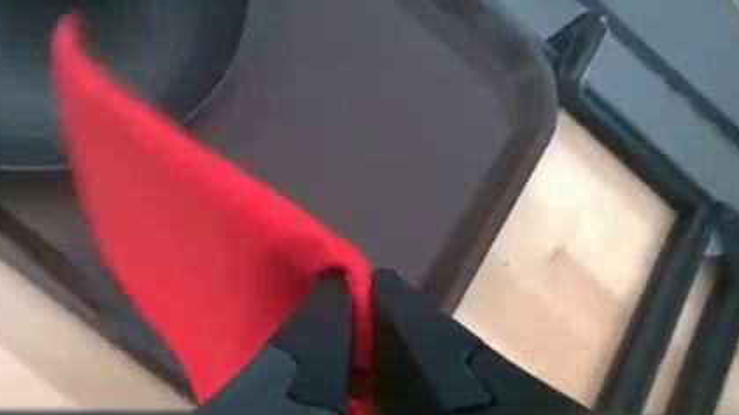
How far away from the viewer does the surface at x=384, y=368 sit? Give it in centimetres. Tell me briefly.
The depth of the surface at x=384, y=368 is 8.8 centimetres.
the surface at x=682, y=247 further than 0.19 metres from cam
Yes
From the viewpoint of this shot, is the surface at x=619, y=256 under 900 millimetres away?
Yes
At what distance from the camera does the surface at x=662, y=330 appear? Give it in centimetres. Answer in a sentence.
The range from the camera to the surface at x=662, y=330 is 42.7 centimetres.
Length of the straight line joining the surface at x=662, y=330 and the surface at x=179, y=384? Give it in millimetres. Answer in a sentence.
In the real scene, the surface at x=662, y=330 and the surface at x=179, y=384 are separated by 335 millimetres, point to point.
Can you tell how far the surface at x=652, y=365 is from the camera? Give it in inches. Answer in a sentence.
In camera coordinates, the surface at x=652, y=365 has a depth of 16.3 inches.
